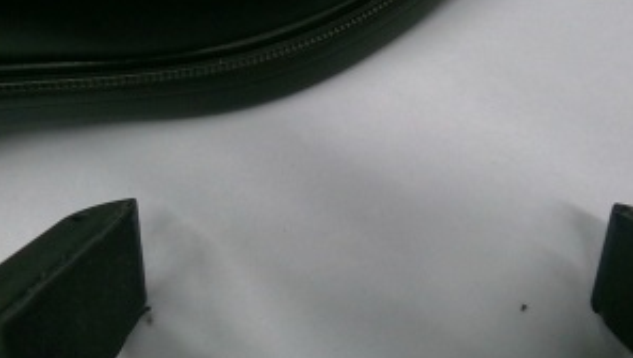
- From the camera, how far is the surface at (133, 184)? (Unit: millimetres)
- 131 mm
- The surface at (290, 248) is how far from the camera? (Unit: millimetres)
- 129 mm
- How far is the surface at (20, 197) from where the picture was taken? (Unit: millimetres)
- 138 mm
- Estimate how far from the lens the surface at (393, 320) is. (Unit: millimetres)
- 121 mm
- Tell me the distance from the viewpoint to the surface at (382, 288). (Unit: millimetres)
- 124 mm
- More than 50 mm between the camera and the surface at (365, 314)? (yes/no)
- yes
